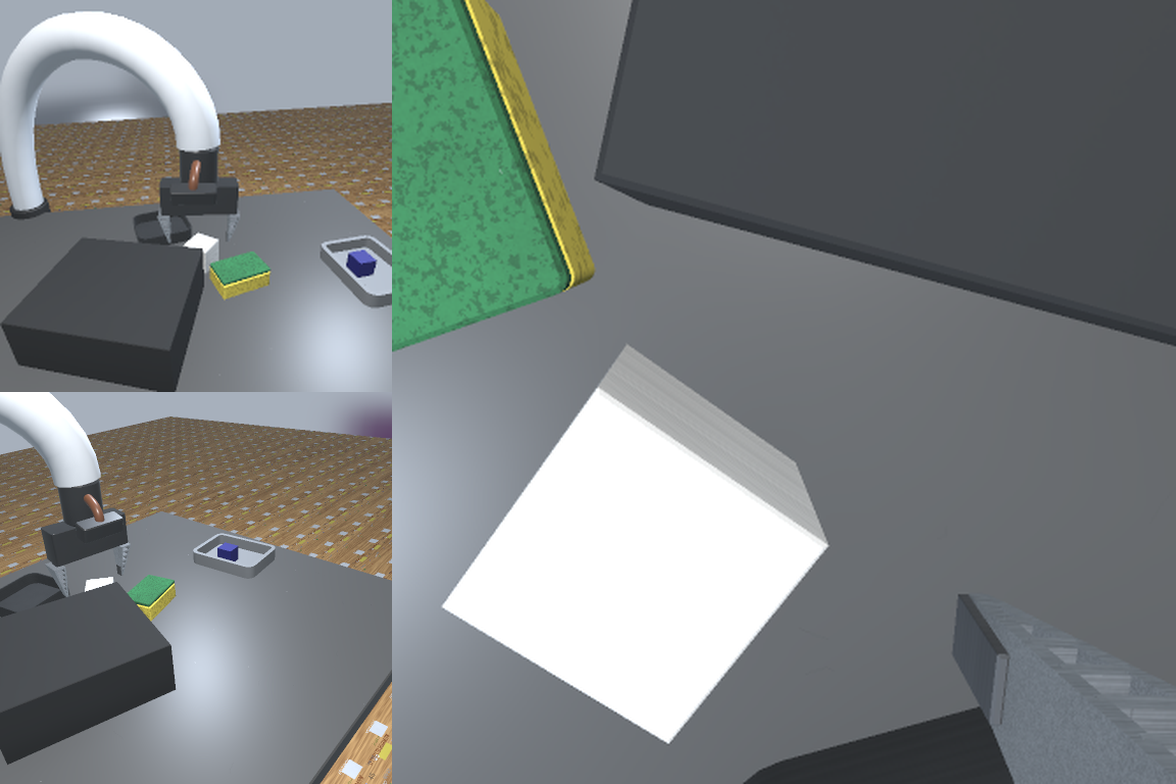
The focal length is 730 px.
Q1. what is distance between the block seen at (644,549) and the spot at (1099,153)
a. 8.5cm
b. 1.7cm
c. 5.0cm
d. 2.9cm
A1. a

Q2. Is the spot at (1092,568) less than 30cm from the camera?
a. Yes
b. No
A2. a

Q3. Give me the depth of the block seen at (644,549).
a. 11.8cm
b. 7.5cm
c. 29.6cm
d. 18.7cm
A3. a

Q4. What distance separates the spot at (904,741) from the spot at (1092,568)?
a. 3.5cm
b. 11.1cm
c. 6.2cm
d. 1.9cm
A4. c

